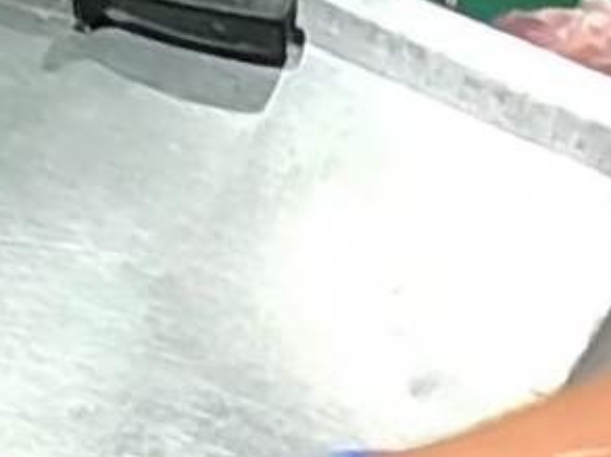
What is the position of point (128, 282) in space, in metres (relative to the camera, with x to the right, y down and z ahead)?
(-0.084, 0.026, 0.692)

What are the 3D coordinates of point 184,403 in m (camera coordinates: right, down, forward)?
(-0.053, 0.077, 0.641)

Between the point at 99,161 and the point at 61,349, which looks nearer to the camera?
the point at 61,349

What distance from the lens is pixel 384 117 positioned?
77.2 centimetres

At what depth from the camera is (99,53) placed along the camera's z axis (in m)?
0.790

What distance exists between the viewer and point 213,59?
2.582 ft

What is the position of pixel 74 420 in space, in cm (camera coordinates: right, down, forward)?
(-10.2, 8.4, 63.6)

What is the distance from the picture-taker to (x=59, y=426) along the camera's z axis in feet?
2.076

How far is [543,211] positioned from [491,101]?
71mm

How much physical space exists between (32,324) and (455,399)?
0.196 metres

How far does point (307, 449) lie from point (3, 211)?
200 millimetres

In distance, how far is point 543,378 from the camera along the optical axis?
26.73 inches

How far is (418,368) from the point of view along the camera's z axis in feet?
2.215

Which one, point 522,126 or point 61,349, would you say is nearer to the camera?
point 61,349

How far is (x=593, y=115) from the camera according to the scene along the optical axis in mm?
763

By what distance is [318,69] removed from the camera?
2.578 feet

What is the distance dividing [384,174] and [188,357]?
15.3cm

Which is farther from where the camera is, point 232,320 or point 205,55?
point 205,55

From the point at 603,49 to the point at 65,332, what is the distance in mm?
627

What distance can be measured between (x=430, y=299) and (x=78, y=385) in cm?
17.3

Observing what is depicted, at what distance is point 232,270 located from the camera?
70.2 centimetres
